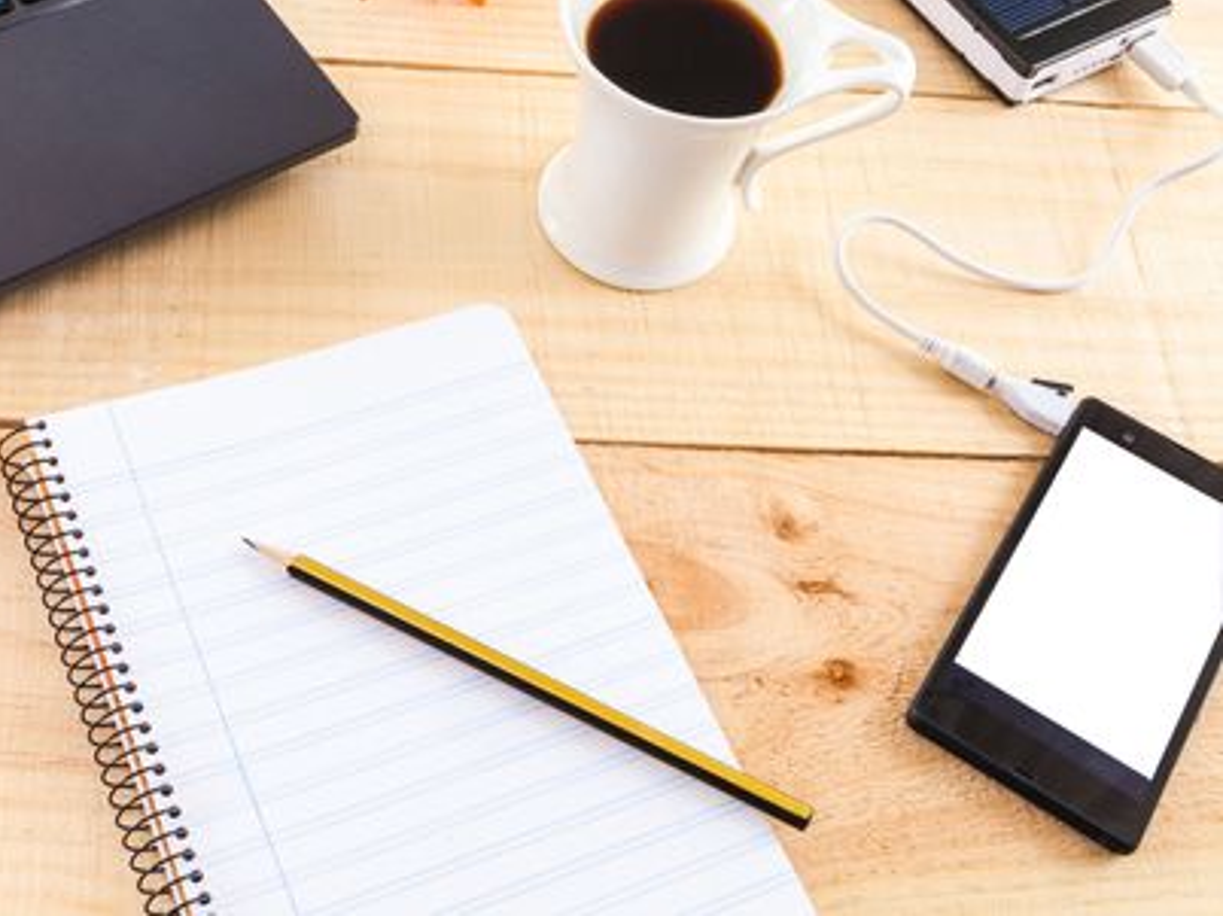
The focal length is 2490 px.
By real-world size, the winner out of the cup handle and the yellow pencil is the yellow pencil.
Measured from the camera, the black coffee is 70.2cm away.
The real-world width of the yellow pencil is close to 0.6cm.
